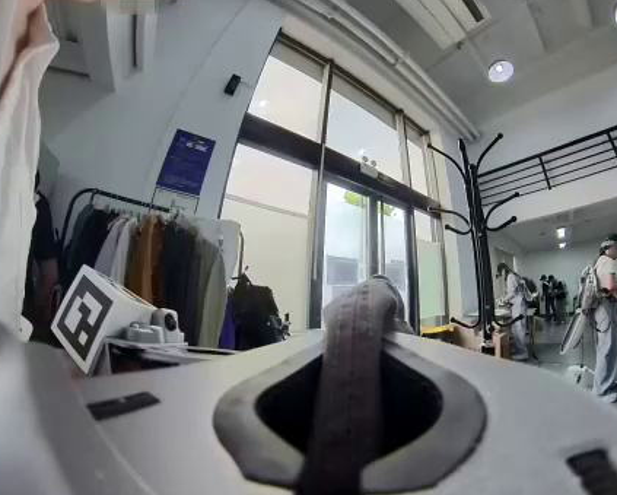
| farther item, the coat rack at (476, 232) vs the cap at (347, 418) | The coat rack |
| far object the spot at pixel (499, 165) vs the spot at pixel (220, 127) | The spot at pixel (499, 165) |
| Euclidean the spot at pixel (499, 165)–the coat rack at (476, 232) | 4.59 m |
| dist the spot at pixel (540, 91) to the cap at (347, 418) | 5.91 m |
